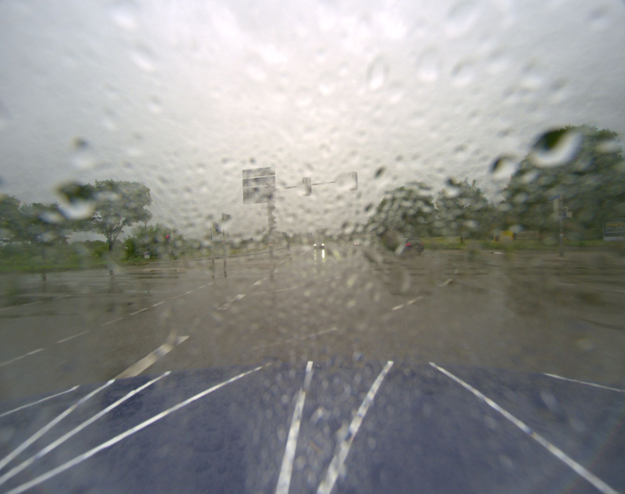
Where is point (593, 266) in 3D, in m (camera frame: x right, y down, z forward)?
(12.92, 0.91, 11.05)

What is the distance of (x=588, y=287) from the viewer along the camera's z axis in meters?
7.06

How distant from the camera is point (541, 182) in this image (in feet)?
76.8

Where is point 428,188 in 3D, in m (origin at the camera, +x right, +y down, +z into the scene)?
(20.04, -10.12, 41.08)

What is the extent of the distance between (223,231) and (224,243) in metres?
0.75

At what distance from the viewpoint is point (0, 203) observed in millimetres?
28088

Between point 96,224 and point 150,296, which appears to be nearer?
point 150,296

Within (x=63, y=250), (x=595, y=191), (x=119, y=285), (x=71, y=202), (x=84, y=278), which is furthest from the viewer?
(x=63, y=250)

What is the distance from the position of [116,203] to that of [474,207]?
42.7 metres

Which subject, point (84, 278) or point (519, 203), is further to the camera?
point (519, 203)

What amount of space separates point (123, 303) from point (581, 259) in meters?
21.8

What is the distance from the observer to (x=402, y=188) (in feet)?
167

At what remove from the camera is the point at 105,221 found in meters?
26.2

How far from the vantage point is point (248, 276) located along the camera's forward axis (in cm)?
1143

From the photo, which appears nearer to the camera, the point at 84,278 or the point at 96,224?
the point at 84,278

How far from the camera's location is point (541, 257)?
15.3 meters

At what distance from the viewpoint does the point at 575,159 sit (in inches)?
853

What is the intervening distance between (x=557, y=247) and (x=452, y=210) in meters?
11.4

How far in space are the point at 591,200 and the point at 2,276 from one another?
51807mm

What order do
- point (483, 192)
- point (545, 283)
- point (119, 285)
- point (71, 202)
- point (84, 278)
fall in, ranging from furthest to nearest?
point (483, 192) → point (71, 202) → point (84, 278) → point (119, 285) → point (545, 283)

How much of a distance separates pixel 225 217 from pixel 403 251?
15652mm

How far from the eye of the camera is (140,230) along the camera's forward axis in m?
34.3

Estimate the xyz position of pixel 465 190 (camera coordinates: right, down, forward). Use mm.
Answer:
(20534, -7583, 31839)
